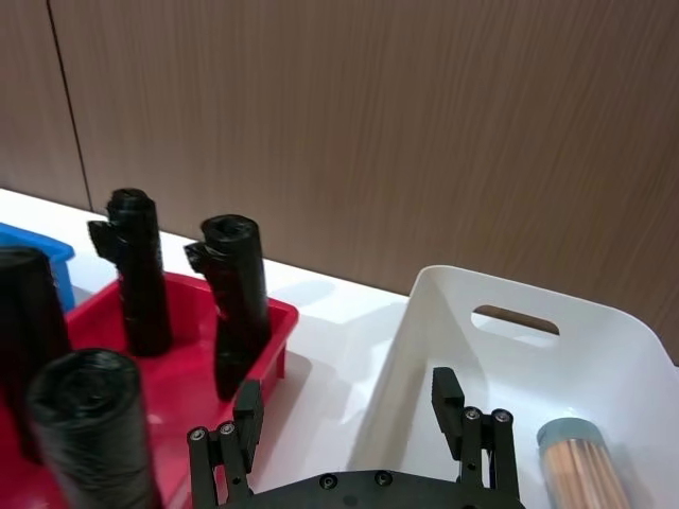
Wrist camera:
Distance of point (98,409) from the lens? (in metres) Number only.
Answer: 0.164
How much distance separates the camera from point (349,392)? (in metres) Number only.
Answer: 0.396
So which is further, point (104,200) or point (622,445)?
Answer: point (104,200)
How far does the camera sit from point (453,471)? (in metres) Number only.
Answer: 0.335
